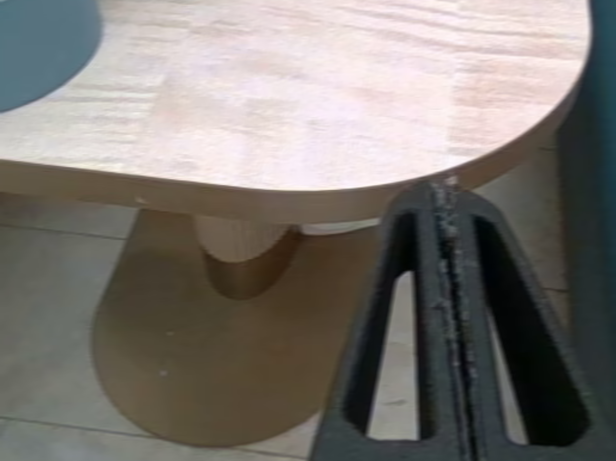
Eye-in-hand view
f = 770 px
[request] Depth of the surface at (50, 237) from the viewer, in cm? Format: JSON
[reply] {"answer_cm": 123.7}
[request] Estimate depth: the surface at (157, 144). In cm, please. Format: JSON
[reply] {"answer_cm": 32.1}
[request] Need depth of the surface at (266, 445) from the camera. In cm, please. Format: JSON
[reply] {"answer_cm": 97.1}
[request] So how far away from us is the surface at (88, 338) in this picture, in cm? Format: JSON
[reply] {"answer_cm": 110.8}
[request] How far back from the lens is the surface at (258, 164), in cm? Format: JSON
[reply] {"answer_cm": 30.9}
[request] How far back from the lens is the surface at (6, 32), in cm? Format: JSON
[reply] {"answer_cm": 30.9}
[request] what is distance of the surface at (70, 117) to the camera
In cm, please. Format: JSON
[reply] {"answer_cm": 33.5}
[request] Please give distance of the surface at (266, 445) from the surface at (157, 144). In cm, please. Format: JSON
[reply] {"answer_cm": 71.8}
